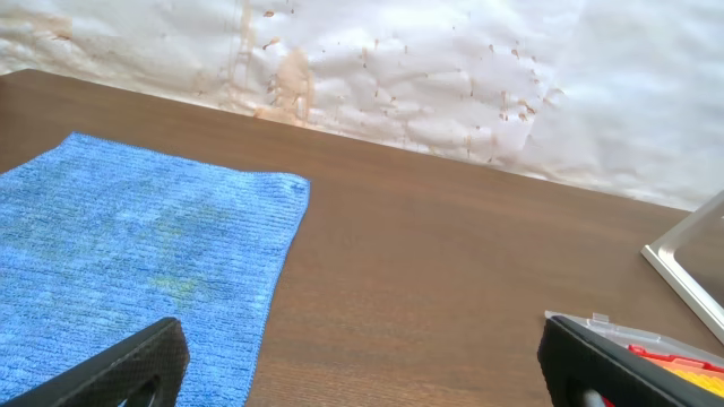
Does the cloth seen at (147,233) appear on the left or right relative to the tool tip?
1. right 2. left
2. left
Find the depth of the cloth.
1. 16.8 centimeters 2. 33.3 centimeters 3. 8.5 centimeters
2. 33.3 centimeters
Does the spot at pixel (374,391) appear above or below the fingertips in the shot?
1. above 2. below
2. below
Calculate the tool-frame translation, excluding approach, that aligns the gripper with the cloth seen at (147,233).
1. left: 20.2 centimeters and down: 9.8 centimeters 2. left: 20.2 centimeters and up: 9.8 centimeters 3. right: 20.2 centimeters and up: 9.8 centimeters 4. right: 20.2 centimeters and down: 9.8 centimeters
1. left: 20.2 centimeters and down: 9.8 centimeters
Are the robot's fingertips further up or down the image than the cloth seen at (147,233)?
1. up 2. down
2. down
